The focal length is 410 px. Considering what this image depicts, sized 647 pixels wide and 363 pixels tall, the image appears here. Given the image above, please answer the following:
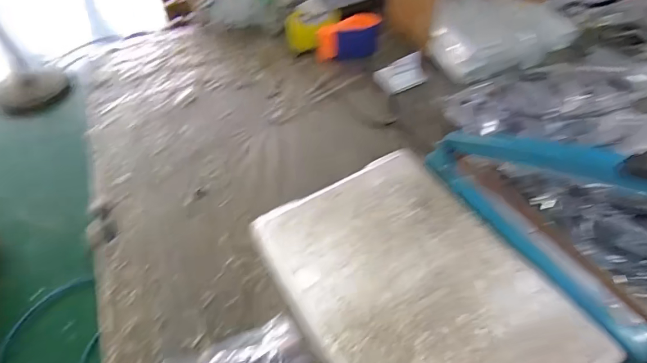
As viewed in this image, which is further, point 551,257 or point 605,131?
point 605,131

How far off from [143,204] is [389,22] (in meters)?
0.698

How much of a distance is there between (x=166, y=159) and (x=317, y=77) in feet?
1.262

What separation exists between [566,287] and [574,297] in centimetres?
1.5

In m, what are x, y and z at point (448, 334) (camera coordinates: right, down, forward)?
(0.148, 0.181, 0.490)

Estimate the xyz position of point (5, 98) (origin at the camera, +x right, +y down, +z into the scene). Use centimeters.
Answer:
(-175.0, -46.1, 227.8)

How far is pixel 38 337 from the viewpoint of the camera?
134.3 centimetres

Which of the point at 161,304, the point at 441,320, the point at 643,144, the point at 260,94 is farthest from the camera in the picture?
the point at 260,94

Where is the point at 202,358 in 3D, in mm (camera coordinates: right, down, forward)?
(-161, 235, 547)

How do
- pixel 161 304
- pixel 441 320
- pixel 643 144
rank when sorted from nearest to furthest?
pixel 441 320 → pixel 161 304 → pixel 643 144

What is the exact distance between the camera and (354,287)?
537 mm

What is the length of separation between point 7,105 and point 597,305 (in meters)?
2.809

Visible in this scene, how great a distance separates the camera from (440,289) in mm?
530

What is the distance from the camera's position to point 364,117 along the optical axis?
2.792 feet

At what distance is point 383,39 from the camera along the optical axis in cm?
100.3

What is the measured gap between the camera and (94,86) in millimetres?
986

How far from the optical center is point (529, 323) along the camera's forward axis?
49.4 cm

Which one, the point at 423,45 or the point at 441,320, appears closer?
the point at 441,320

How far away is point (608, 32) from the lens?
0.954 metres

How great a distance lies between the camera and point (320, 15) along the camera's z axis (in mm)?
1022

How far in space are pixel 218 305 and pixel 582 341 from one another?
1.540 ft

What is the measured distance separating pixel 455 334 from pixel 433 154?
292 millimetres

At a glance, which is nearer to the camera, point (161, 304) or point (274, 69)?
point (161, 304)
